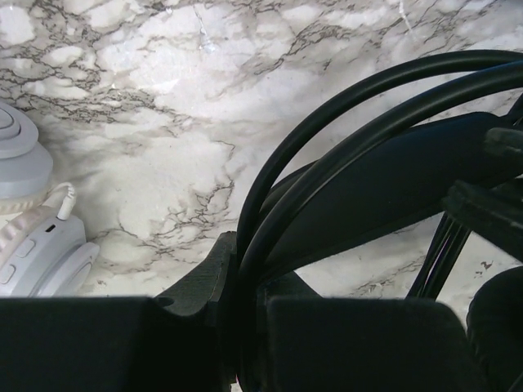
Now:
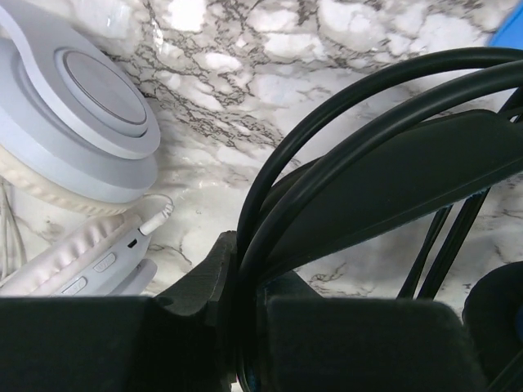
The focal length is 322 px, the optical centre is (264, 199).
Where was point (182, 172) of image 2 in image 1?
[88, 161]
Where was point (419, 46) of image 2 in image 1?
out of view
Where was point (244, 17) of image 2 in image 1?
[61, 7]
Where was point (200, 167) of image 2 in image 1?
[98, 151]
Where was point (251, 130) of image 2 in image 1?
[120, 100]
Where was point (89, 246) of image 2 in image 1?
[8, 239]
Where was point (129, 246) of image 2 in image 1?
[47, 231]
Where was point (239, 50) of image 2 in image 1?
[73, 37]
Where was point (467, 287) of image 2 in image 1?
hidden
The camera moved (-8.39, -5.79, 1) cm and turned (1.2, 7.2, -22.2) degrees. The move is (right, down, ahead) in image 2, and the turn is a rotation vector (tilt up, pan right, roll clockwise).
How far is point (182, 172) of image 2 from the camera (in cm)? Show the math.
Same point in image 1: (88, 161)
Lens distortion: small
Without the rotation = (88, 161) rotated by (-1.2, -7.2, 22.2) degrees = (62, 89)
Parallax in x = 62 − 182 = -120 px
Pixels from centre = 62 − 264 = -202 px
Depth = (focal length × move right − pixels from centre × move ahead) ÷ parallax = (322 × (-8.39) − (-202) × 1) ÷ (-120) = (-2701.58 − (-202)) ÷ (-120) = -2499.58 ÷ (-120) = 20.8 cm
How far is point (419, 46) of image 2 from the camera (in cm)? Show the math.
Same point in image 1: out of view, so can't triangulate
Depth ≈ 18.0 cm
